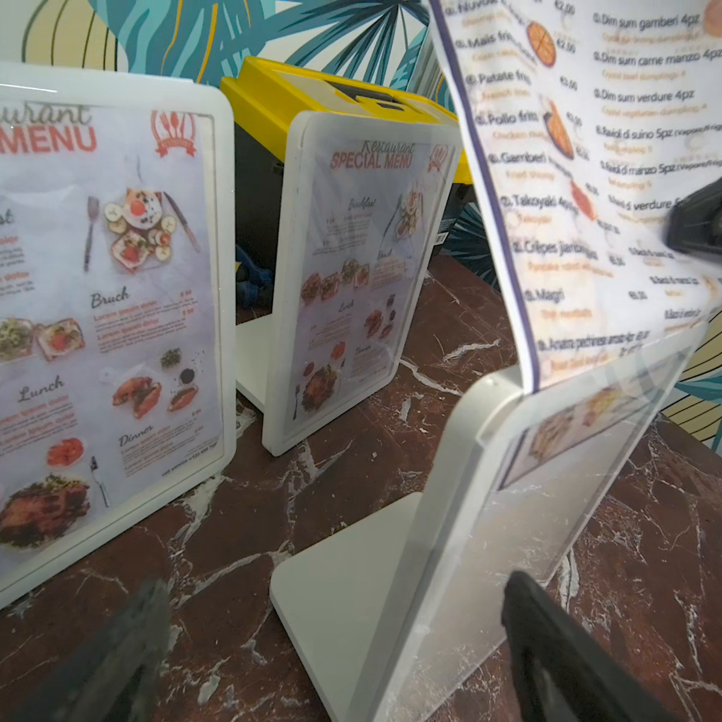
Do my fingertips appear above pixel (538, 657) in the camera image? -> yes
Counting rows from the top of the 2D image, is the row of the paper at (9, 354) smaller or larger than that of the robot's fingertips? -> smaller
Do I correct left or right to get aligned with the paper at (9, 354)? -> left
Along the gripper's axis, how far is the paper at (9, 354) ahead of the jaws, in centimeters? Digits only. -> 8.4
